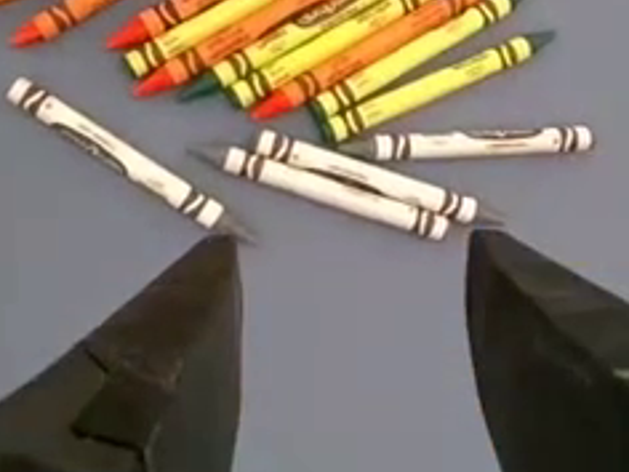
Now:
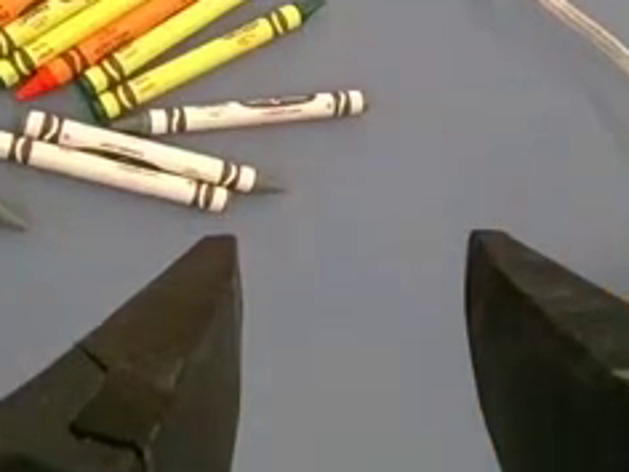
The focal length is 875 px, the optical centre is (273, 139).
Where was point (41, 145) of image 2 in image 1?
[271, 163]
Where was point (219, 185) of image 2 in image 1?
[440, 214]
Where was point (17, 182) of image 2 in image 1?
[247, 198]
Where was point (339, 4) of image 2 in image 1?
[570, 38]
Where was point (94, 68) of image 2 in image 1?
[326, 92]
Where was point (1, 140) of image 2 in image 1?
[235, 156]
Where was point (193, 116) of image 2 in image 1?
[418, 143]
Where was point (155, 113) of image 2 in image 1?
[381, 139]
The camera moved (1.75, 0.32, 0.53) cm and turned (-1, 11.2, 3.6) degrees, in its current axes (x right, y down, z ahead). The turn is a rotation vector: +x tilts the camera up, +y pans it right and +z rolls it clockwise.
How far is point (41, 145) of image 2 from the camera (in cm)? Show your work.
Same point in image 1: (271, 163)
Lens distortion: small
Corrected for the turn = (271, 163) rotated by (1, -11.2, -3.6) degrees = (99, 154)
Parallax in x = 99 - 41 = 58 px
Pixels from centre = 99 - 273 = -174 px
Depth = (focal length * move right - pixels from centre * move ahead) / parallax = (875 * 1.75 - (-174) * 0.53) / 58 = (1531.25 - (-92.22)) / 58 = 1623.47 / 58 = 28.0 cm
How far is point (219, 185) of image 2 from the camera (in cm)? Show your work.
Same point in image 1: (440, 214)
Lens distortion: small
Corrected for the turn = (440, 214) rotated by (1, -11.2, -3.6) degrees = (271, 192)
Parallax in x = 271 - 219 = 52 px
Pixels from centre = 271 - 273 = -2 px
Depth = (focal length * move right - pixels from centre * move ahead) / parallax = (875 * 1.75 - (-2) * 0.53) / 52 = (1531.25 - (-1.06)) / 52 = 1532.31 / 52 = 29.5 cm
